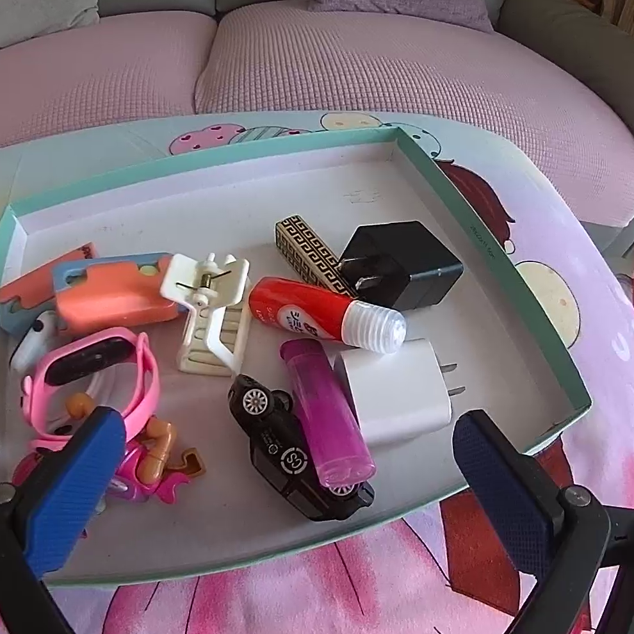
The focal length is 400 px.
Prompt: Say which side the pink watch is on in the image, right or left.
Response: Left

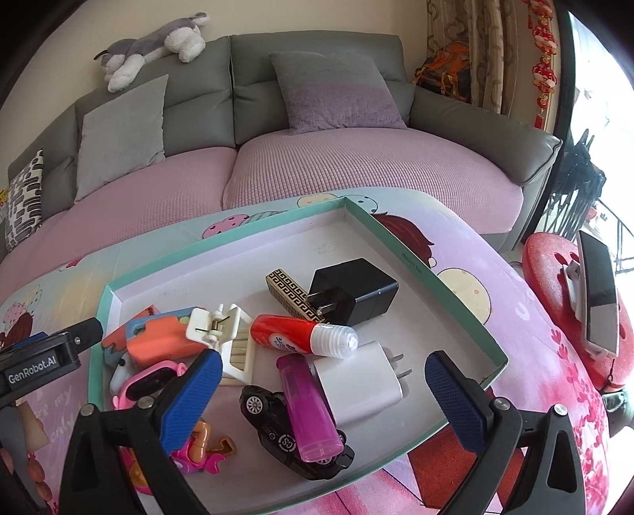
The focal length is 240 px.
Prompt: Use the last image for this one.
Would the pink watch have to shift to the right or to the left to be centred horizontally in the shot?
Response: Right

